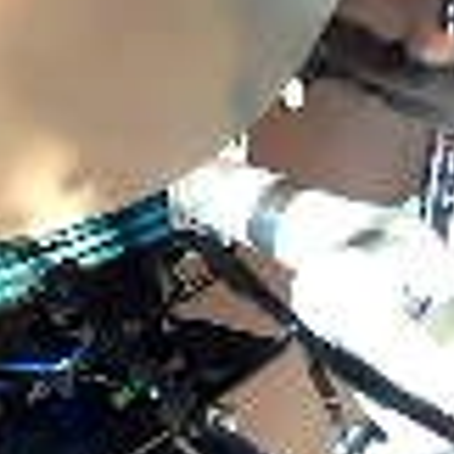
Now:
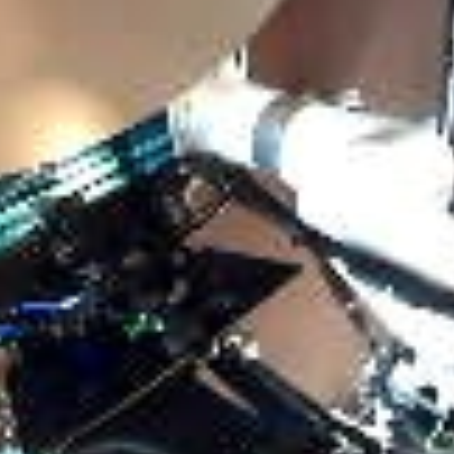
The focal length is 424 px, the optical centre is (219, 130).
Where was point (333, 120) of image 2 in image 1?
[329, 212]
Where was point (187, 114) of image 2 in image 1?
[187, 191]
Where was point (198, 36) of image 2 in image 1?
[202, 120]
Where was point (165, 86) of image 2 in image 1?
[168, 167]
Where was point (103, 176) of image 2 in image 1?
[100, 244]
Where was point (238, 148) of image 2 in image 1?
[234, 226]
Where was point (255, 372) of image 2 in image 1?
[233, 445]
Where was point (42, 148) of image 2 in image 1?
[48, 215]
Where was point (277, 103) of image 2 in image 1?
[274, 188]
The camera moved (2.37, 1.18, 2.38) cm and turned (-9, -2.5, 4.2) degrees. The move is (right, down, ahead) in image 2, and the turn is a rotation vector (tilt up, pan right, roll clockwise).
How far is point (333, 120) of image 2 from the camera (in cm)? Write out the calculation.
Match in image 1: (329, 212)
Lens distortion: small
With the camera's turn undone = (329, 212) rotated by (9, 2.5, -4.2) degrees = (350, 136)
Disparity in x = 350 - 333 = 17 px
Pixels from centre = 350 - 219 = 131 px
Depth = (focal length * move right - pixels from centre * move ahead) / disparity = (424 * 2.37 - 131 * 2.38) / 17 = (1004.88 - 311.78) / 17 = 693.1 / 17 = 40.8 cm
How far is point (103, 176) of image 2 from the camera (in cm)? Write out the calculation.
Match in image 1: (100, 244)
Lens distortion: too large to triangulate
Depth ≈ 48.8 cm
